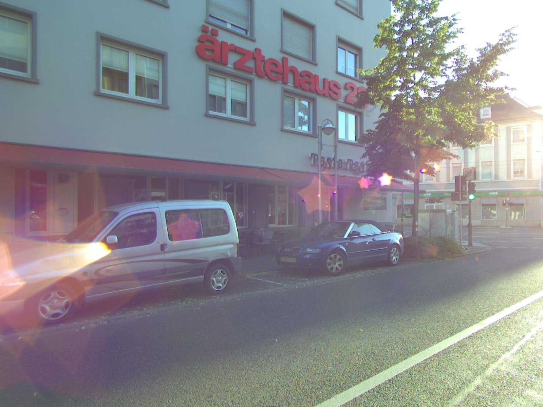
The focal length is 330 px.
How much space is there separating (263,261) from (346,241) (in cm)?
266

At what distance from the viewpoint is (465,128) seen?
11381mm

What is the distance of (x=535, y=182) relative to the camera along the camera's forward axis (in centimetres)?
3579

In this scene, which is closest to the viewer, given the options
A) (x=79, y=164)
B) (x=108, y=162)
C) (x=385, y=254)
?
(x=79, y=164)

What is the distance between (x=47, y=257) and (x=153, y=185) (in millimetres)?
10965

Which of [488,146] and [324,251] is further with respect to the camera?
[488,146]

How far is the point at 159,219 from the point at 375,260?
284 inches

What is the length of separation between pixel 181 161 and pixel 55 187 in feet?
11.1

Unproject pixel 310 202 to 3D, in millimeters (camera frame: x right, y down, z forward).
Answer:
(1668, -40, 14397)

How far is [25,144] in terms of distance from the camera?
7927 millimetres

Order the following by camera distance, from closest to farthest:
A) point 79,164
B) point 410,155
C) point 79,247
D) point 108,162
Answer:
point 79,247, point 79,164, point 108,162, point 410,155

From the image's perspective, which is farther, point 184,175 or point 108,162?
point 184,175

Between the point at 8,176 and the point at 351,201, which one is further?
the point at 351,201

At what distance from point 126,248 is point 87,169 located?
120 inches

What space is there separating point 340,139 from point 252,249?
22.3 feet

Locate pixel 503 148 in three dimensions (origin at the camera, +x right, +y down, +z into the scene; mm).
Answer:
(25533, -5868, 37122)

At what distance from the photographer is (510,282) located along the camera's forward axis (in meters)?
7.07

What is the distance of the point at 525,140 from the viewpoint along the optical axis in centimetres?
3627

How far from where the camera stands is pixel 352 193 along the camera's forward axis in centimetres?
1626

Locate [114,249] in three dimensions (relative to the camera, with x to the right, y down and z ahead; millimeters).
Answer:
(-2427, 675, 5129)

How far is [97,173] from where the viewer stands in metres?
9.19

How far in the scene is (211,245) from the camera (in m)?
6.23

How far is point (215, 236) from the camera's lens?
20.9 ft
